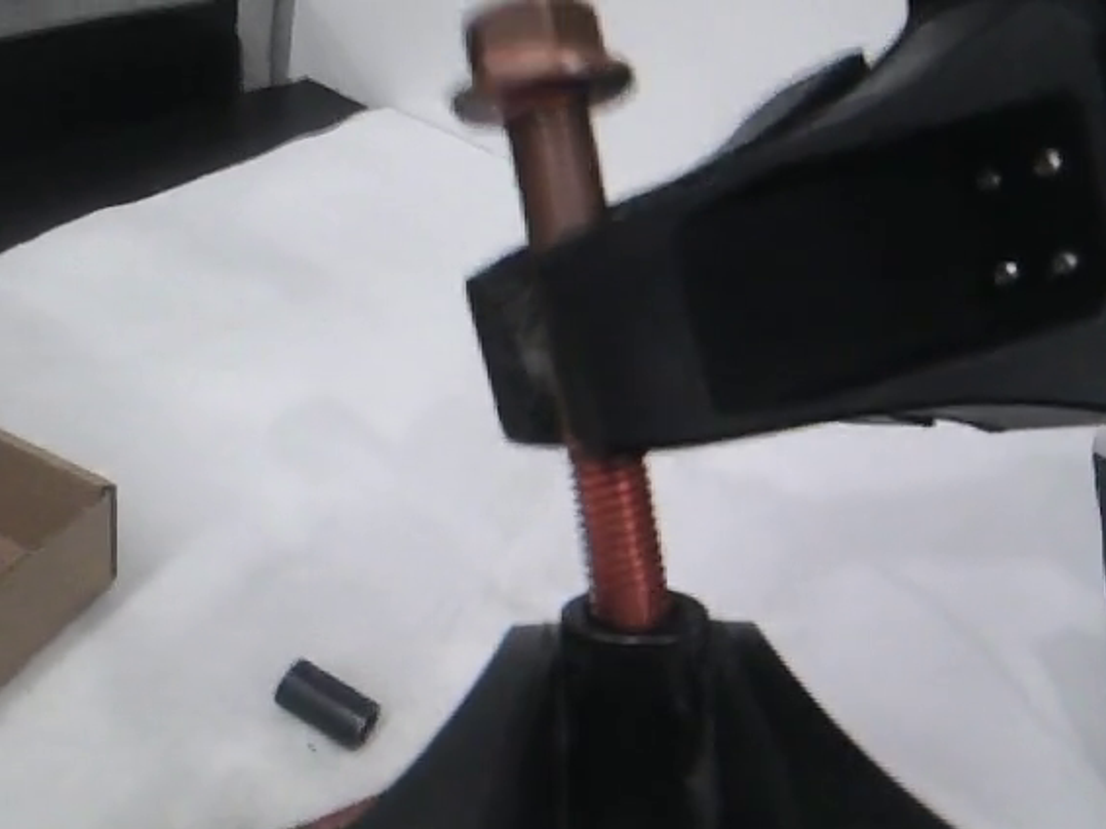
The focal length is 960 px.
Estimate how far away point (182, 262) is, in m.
0.527
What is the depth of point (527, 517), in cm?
45.2
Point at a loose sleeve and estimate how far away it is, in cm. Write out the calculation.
Location: (324, 703)
Endpoints: (284, 677), (371, 732)
Size in the image = √((371 − 284)² + (732 − 677)²) = 103 px
Physical size ≈ 3.7 cm
Distance = focal length × physical size ÷ size in the image = 960 × 3.7 ÷ 103 = 34.5 cm
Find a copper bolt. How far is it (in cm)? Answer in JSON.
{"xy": [549, 118], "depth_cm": 9.5}
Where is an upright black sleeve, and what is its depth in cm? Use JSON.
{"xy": [631, 810], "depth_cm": 10.0}
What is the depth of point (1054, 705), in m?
0.452
